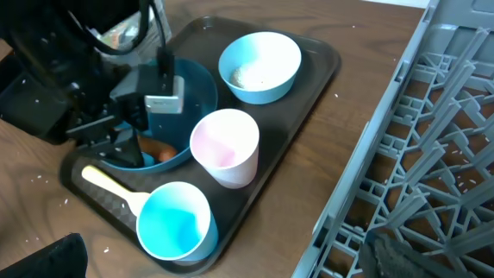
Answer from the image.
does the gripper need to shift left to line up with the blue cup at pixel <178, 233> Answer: yes
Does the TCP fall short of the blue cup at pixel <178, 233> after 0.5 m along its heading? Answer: no
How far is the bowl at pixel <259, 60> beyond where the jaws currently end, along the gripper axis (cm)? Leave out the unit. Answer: 39.8
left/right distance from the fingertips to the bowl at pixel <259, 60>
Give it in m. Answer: 0.064 right
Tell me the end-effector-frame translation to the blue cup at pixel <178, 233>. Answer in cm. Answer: 4.9 left, 15.5 down, 19.4 forward
